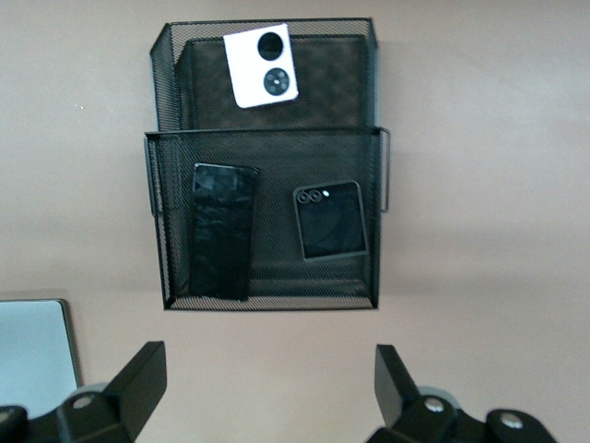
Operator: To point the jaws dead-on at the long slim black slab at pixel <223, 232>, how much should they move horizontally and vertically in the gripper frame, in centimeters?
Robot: 6.9 centimeters left; 2.2 centimeters up
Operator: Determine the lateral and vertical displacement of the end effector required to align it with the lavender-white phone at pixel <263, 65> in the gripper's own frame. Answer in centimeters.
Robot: 2.7 centimeters left; 21.5 centimeters up
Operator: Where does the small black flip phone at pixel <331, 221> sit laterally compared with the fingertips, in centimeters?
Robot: 5.0 centimeters right
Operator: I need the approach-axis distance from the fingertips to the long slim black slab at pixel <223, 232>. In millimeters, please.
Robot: ~238 millimeters
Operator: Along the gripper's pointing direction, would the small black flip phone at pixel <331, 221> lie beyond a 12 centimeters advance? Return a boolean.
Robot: true
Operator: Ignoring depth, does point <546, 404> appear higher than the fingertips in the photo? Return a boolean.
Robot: false
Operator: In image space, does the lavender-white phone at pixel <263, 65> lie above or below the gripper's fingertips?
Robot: above
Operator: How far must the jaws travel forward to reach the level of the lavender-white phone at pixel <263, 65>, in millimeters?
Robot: ~282 millimeters
